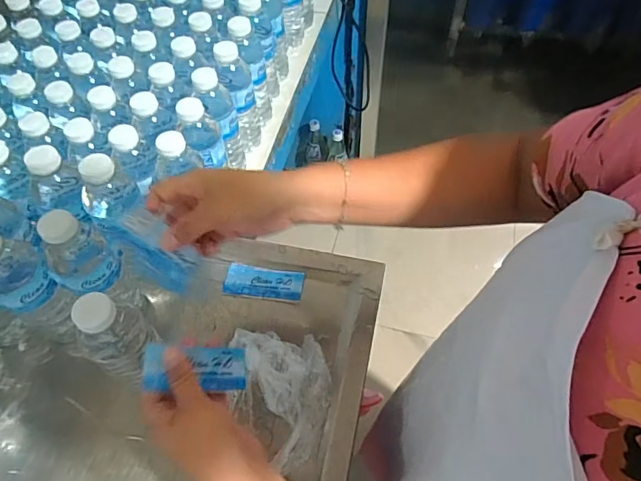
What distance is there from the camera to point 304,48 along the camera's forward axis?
2.901ft

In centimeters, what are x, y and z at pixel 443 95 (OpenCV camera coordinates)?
(53.4, -62.8, 205.9)

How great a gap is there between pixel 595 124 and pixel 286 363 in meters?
0.354

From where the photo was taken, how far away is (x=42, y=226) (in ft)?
1.341

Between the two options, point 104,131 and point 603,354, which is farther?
point 104,131

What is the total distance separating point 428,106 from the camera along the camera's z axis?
2.036 m

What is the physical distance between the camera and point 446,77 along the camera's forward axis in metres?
2.079

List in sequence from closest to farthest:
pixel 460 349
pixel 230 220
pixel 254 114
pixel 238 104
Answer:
pixel 460 349 → pixel 230 220 → pixel 238 104 → pixel 254 114

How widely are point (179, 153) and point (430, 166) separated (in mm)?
278

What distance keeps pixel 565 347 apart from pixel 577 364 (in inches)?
0.43

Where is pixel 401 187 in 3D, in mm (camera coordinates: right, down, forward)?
(70, -46, 408)

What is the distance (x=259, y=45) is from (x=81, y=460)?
581 mm

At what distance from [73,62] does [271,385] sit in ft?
1.583

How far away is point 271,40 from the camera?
71.5cm

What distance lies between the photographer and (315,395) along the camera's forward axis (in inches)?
19.27

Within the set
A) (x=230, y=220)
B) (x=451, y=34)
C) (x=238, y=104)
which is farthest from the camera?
(x=451, y=34)

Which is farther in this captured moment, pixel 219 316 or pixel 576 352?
pixel 219 316

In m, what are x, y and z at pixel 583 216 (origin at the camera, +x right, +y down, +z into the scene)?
(0.159, -0.014, 0.287)

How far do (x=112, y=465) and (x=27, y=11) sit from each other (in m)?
0.675

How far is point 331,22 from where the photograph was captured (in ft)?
3.313

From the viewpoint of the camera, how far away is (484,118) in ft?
6.799

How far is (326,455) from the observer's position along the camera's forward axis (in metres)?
0.467

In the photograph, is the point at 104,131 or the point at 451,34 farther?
the point at 451,34
